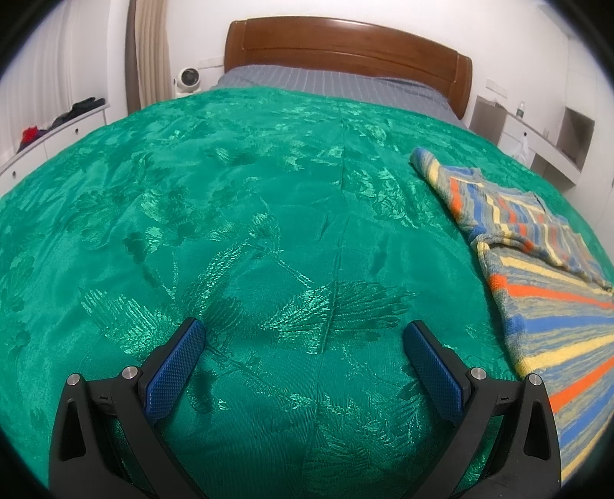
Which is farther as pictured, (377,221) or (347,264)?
(377,221)

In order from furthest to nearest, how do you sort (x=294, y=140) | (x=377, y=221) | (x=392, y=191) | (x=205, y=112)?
(x=205, y=112) → (x=294, y=140) → (x=392, y=191) → (x=377, y=221)

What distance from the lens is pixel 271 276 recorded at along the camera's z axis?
4.00 inches

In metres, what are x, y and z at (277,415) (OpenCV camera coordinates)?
(-0.009, 0.052, 0.063)

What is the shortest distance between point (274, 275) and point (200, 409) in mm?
64

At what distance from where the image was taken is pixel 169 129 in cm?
27.2

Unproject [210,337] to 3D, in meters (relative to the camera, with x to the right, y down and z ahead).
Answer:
(-0.036, 0.032, 0.081)

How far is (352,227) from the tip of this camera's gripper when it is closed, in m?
0.06

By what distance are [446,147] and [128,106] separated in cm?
224.2

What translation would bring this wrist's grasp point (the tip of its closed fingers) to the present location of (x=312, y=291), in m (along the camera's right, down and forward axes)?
(0.003, -0.019, -0.033)

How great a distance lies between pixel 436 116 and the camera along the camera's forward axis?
2.938 feet

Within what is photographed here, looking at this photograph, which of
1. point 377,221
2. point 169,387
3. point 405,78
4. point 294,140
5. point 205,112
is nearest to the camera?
point 169,387

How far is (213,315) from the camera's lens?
0.09m

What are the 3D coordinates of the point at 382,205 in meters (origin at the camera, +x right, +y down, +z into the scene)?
(0.054, -0.034, 0.156)

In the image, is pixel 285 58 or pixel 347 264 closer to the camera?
pixel 347 264

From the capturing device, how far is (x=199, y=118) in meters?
0.32

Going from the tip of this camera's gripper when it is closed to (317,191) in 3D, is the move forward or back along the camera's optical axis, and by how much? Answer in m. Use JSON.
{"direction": "forward", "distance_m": 0.028}

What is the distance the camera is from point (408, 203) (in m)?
0.17

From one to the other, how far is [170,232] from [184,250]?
1.9 centimetres

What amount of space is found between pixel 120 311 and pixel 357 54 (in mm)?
1784

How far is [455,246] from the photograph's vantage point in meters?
0.13

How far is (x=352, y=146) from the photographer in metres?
0.25

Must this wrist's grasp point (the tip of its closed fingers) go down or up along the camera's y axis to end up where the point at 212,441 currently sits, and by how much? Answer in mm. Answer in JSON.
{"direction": "down", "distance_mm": 26}

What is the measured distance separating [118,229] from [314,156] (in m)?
0.17

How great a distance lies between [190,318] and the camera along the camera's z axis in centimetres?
8.1

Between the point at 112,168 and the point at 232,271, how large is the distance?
0.22m

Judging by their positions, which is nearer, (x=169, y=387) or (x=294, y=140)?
(x=169, y=387)
